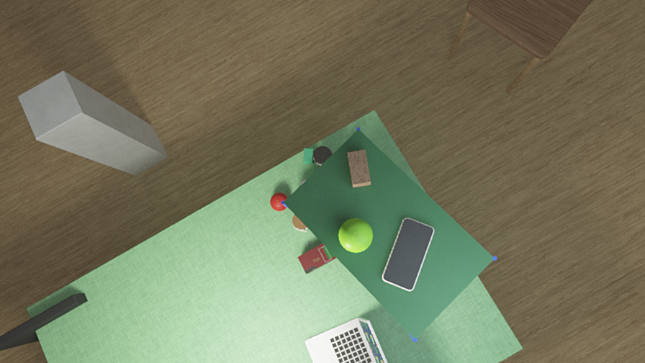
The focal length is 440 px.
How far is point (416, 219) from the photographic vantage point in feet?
3.087

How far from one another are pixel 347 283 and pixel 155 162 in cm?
145.0

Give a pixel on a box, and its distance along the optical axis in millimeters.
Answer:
(358, 168), 937 millimeters

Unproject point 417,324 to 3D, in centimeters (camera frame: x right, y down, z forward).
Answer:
(19.6, 29.7, 90.4)

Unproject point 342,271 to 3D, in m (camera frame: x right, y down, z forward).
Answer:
(0.075, 0.338, 1.645)

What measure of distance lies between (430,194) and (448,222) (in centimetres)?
145.7

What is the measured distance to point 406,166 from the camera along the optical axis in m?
1.691

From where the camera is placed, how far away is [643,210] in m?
2.242

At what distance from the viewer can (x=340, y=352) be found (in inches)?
62.39

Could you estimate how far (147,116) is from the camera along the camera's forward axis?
8.482 ft

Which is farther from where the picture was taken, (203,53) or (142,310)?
(203,53)

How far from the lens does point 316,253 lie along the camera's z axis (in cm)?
159.1

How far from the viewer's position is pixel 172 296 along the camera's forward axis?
168.8 cm

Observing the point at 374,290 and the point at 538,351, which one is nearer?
the point at 374,290

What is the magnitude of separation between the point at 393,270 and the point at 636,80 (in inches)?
88.22

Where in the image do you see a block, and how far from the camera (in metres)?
(308, 156), 1.682 metres

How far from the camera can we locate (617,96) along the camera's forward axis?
2354 mm

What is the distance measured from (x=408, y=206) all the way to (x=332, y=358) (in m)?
0.880
